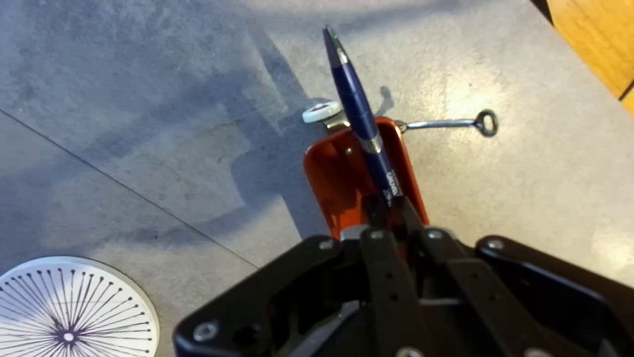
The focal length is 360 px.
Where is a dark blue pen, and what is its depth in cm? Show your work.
Position in the image: (350, 92)
Edges: (348, 119), (371, 110)
Size in pixels = √((371 - 348)² + (119 - 110)²) = 25 px
Real size ≈ 1.1 cm
Distance = focal length · real size / size in pixels = 360 · 1.1 / 25 = 15.8 cm
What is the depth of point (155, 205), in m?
0.211
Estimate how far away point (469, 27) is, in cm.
20.1
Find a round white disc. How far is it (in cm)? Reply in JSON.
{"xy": [78, 311], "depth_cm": 21.8}
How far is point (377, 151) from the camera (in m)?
0.164
